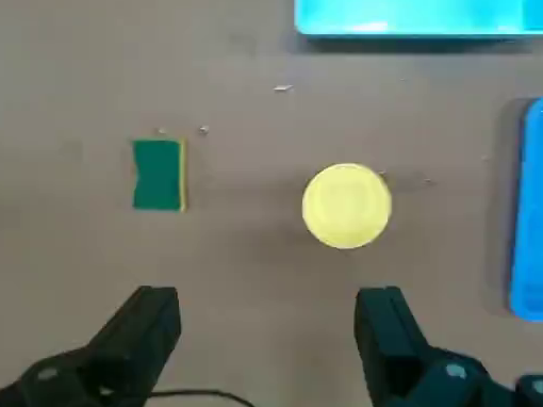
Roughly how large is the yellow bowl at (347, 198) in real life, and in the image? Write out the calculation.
True size ≈ 12.2 cm
Endpoints: (302, 206), (391, 206)
Apparent size = 391 - 302 = 89 px
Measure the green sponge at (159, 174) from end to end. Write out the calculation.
True size ≈ 10.4 cm
Endpoints: (159, 140), (159, 209)
Apparent size = 209 - 140 = 69 px
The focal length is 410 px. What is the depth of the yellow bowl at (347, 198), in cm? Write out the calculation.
Distance from the camera = focal length · true size / apparent size = 410 · 12.2 / 89 = 56.2 cm
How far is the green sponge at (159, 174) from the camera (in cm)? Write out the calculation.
Distance from the camera = focal length · true size / apparent size = 410 · 10.4 / 69 = 61.8 cm
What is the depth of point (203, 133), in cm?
59.9
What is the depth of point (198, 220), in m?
0.619
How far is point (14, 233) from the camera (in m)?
0.628
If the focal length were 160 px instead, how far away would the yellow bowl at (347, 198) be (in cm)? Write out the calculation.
Distance from the camera = focal length · true size / apparent size = 160 · 12.2 / 89 = 21.9 cm
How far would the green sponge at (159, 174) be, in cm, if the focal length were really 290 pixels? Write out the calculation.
Distance from the camera = focal length · true size / apparent size = 290 · 10.4 / 69 = 43.7 cm
